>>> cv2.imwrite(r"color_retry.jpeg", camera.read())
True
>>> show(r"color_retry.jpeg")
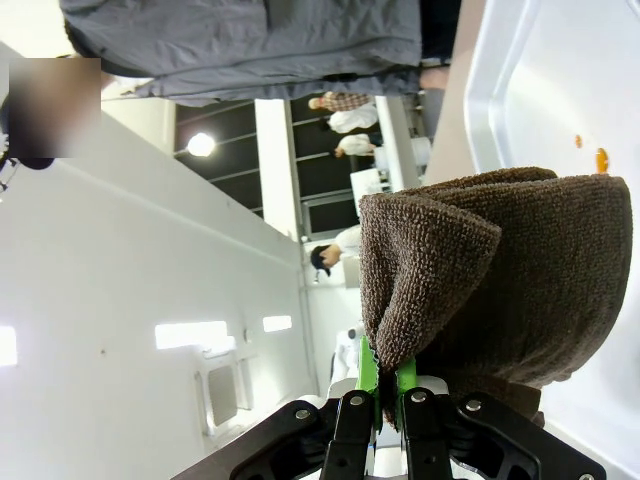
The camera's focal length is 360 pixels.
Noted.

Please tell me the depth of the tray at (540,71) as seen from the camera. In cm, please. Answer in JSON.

{"answer_cm": 20.9}

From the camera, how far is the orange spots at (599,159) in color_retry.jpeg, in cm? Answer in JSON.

{"answer_cm": 16.5}

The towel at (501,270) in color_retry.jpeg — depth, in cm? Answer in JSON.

{"answer_cm": 10.7}

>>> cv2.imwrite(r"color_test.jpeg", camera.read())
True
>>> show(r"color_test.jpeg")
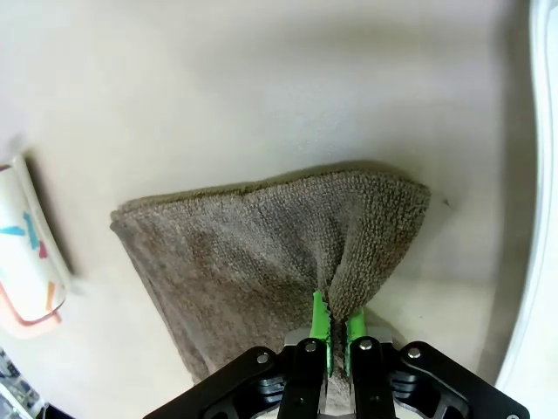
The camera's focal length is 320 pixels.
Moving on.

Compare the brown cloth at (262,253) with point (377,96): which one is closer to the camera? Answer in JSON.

{"answer": "point (377,96)"}

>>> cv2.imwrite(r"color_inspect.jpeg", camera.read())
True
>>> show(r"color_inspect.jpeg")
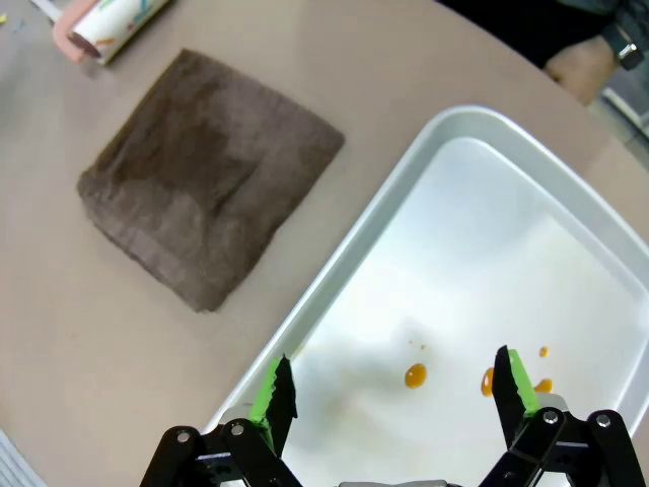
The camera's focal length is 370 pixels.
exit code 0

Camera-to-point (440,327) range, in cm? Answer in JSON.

{"answer_cm": 24.1}

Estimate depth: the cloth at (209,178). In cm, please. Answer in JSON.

{"answer_cm": 25.2}

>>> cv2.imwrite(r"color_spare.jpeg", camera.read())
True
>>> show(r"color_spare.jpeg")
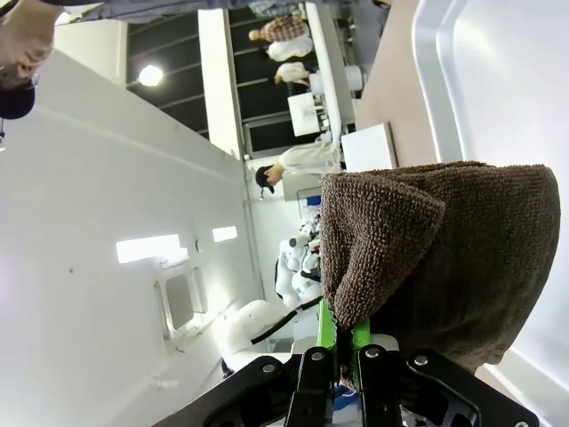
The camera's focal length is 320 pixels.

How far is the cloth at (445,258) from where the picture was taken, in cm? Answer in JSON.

{"answer_cm": 10.6}

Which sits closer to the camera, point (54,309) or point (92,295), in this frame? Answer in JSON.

{"answer": "point (54,309)"}

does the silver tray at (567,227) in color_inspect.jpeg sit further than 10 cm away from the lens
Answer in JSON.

{"answer": true}

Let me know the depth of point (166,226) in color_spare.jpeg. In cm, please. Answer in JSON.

{"answer_cm": 305.7}

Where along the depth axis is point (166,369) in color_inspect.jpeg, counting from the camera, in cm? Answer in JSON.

{"answer_cm": 24.0}

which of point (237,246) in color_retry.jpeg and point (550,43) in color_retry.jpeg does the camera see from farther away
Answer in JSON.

{"answer": "point (237,246) in color_retry.jpeg"}

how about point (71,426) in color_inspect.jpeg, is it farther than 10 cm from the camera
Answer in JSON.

{"answer": true}

